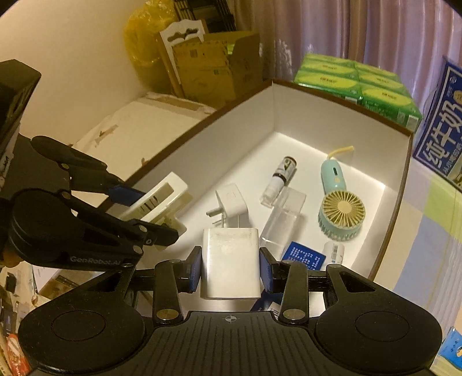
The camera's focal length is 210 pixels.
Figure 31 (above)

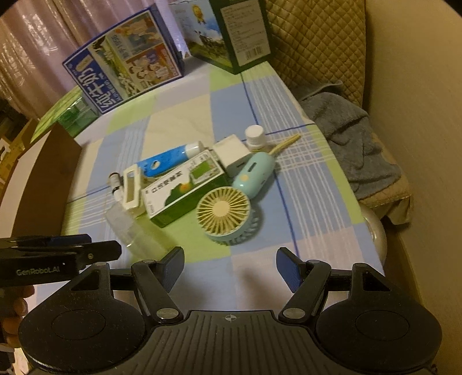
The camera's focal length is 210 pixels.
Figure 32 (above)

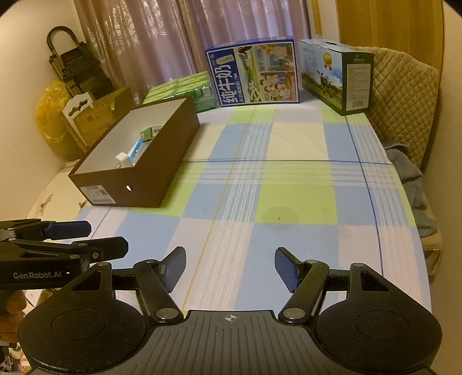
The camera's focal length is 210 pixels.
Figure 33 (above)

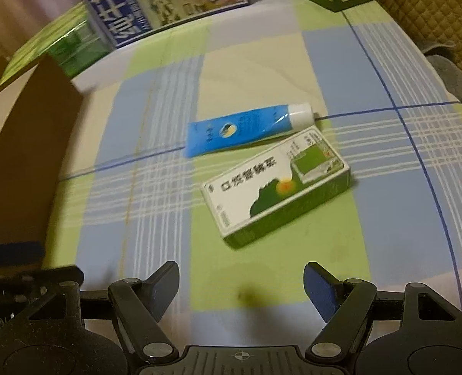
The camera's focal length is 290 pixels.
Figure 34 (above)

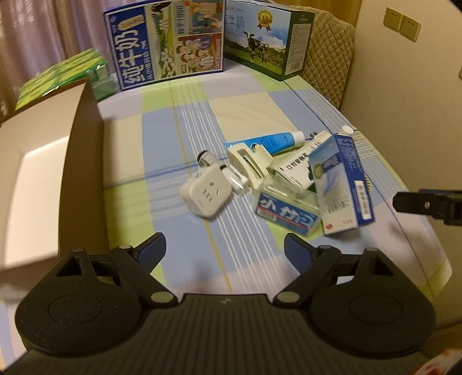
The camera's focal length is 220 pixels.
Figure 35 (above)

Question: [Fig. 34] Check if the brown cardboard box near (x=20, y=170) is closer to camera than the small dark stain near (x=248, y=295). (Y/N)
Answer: N

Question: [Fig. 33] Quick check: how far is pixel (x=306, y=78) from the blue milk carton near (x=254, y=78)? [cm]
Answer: 21.6 cm

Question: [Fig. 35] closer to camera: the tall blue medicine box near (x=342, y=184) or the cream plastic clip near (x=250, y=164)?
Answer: the tall blue medicine box

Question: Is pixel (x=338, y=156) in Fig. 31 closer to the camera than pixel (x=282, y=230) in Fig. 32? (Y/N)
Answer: N

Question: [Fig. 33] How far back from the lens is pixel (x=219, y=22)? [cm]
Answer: 117.5 cm

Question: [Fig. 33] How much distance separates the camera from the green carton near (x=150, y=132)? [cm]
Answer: 54.7 cm

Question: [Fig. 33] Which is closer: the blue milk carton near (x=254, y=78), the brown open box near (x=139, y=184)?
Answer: the brown open box

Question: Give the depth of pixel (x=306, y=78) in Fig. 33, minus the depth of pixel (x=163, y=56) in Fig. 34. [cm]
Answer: 24.5 cm

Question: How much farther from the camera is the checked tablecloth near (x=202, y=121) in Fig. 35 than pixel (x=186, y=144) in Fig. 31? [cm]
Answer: 14.4 cm

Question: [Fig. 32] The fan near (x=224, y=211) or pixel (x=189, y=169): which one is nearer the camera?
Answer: the fan near (x=224, y=211)

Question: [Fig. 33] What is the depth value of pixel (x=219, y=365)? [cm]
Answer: 3.9 cm

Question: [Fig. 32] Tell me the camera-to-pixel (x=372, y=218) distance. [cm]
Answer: 37.5 cm

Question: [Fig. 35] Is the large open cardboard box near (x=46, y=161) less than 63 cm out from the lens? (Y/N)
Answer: Y

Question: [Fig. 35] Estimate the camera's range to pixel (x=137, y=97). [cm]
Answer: 45.5 cm

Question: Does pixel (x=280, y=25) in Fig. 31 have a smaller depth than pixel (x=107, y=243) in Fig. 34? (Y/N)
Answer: N

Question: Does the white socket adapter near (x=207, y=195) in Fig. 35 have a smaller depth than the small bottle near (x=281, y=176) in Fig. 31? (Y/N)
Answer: Y

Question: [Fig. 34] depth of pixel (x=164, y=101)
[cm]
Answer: 37.0 cm

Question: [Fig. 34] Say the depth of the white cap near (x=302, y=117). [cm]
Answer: 26.3 cm

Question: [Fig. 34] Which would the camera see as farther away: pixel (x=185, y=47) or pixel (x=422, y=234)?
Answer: pixel (x=185, y=47)

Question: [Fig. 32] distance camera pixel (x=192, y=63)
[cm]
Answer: 54.2 cm

